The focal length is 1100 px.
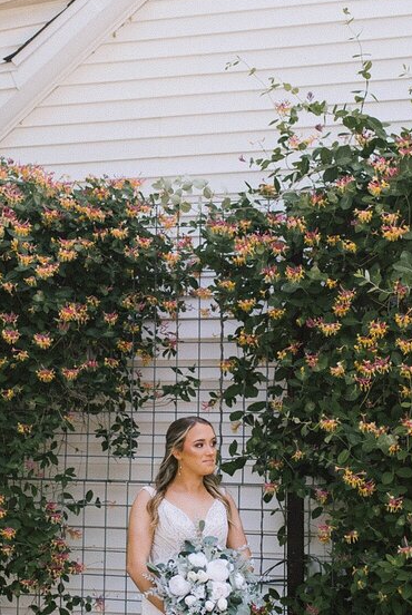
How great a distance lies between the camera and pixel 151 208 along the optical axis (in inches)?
221

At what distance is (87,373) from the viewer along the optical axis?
18.1 ft

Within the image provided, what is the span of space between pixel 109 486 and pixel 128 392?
1.81 ft

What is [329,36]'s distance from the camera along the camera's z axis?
5978mm

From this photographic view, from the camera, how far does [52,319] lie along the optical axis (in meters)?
5.43

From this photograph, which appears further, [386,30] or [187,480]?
[386,30]

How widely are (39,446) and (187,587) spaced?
1346 mm

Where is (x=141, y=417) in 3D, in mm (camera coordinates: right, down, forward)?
(-342, 585, 5852)

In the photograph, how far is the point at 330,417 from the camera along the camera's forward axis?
485 cm

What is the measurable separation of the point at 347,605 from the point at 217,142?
8.40ft

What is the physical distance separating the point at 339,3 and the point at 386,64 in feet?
1.45

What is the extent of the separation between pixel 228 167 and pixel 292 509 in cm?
189

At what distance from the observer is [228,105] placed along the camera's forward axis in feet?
20.0

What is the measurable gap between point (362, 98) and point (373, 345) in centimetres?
116

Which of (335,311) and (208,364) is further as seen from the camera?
(208,364)

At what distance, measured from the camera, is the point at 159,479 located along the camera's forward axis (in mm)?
4856

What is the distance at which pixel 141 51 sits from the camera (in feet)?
20.7

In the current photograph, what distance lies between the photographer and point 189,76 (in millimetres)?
6195

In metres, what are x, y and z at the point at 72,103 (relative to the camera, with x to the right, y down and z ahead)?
(-0.77, -1.18, 6.39)

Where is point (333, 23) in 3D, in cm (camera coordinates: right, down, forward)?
(68, -152, 598)
